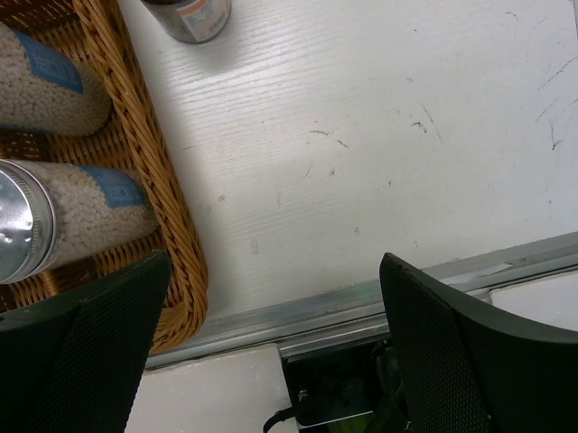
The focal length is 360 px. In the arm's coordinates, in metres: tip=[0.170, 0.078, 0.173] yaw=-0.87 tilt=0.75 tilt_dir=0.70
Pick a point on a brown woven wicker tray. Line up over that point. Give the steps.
Brown woven wicker tray: at (85, 29)
Going straight down, the gripper lands at: (282, 214)
Error right in the image ≈ -0.131 m
Error up in the image ≈ 0.130 m
Image right, in the arm's axes = (cos(yaw), sin(yaw)) = (cos(-0.87), sin(-0.87)) = (0.645, -0.764)
Image up, in the arm's axes = (-sin(yaw), cos(yaw)) = (0.764, 0.645)
Move = error right · image right + error up · image up = -0.131 · (0.645, -0.764) + 0.130 · (0.764, 0.645) = (0.015, 0.184) m
New position = tip + move = (0.170, 0.078) + (0.015, 0.184) = (0.185, 0.262) m
Length of the move = √(0.015² + 0.184²) = 0.185 m
Lined up to begin with (within 0.02 m)? 0.185 ≥ 0.02, so no
